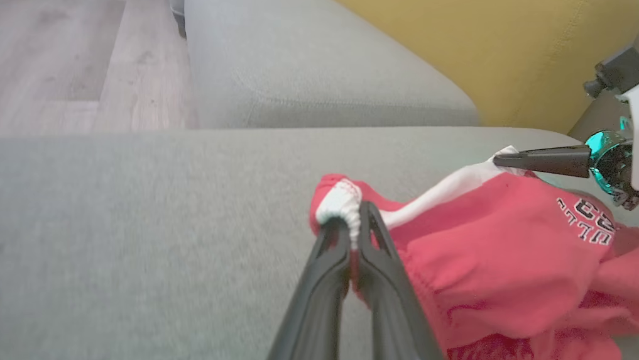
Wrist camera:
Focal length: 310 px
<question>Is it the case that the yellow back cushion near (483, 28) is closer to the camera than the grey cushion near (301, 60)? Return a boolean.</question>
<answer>false</answer>
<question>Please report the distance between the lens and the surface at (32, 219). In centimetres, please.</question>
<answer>The surface at (32, 219) sits about 18.9 centimetres away.</answer>
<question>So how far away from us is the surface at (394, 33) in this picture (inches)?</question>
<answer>Maybe 39.8 inches.</answer>
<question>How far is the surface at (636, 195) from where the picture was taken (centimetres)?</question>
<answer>The surface at (636, 195) sits about 21.9 centimetres away.</answer>
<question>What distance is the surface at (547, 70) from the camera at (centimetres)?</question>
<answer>Its depth is about 61.2 centimetres.</answer>
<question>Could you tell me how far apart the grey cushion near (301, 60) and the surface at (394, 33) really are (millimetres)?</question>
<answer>Approximately 599 millimetres.</answer>
